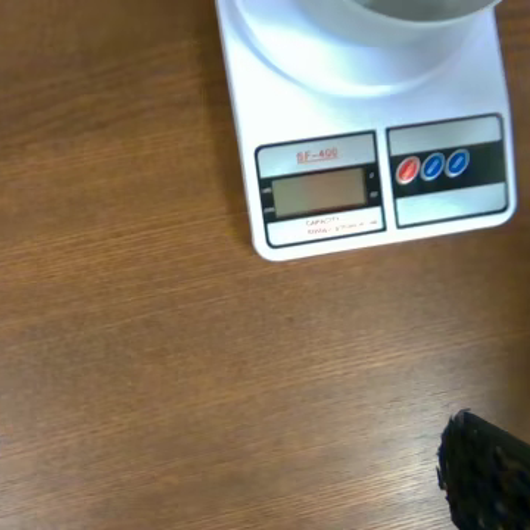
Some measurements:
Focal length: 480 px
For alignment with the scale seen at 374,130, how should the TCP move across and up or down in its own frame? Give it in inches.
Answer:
3.2 inches right, 1.0 inches up
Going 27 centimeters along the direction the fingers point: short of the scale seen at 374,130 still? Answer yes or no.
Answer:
no
